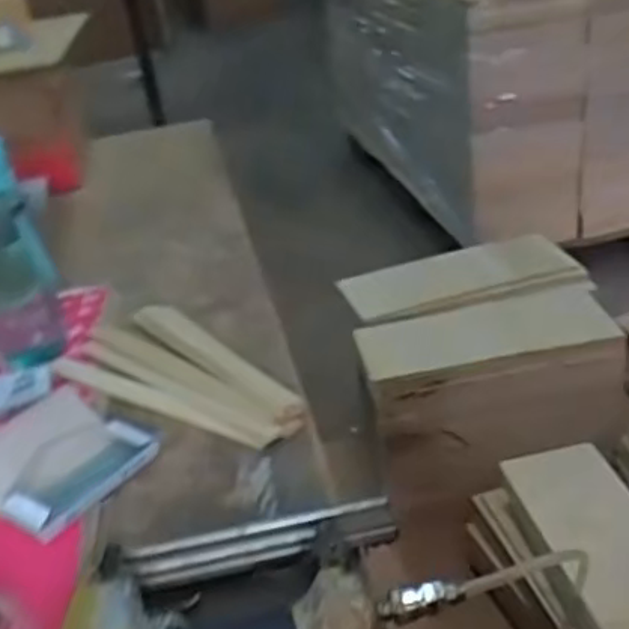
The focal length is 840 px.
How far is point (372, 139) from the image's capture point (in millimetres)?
2854

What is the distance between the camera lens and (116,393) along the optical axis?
830 mm

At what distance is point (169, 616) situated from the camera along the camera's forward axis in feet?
1.793

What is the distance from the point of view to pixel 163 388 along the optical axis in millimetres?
825

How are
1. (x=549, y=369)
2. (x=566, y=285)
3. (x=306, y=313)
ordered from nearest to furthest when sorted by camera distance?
(x=549, y=369)
(x=566, y=285)
(x=306, y=313)

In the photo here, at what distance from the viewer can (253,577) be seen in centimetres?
59.4

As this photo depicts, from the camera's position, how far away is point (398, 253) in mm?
2119

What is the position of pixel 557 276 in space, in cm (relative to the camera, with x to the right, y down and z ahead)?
(29.1, -4.6, 100.4)

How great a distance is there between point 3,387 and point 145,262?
0.282 meters

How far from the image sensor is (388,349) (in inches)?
38.29

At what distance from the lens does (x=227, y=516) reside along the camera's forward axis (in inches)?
26.63

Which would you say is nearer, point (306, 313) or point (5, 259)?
point (5, 259)

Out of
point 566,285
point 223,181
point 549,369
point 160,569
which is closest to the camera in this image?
point 160,569

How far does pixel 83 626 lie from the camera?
536 millimetres

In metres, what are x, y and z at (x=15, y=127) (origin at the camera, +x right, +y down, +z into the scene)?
(-0.442, -0.278, 1.261)

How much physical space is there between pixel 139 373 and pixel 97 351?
0.071m

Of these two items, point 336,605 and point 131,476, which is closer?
point 336,605

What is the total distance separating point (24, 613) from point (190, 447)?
0.194 metres

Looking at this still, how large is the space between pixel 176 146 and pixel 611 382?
78.5 cm

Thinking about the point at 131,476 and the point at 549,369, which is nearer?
the point at 131,476

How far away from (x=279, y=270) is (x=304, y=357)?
0.802ft

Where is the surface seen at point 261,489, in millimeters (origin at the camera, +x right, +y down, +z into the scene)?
(-43, 141, 685)

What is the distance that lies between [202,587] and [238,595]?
29 mm
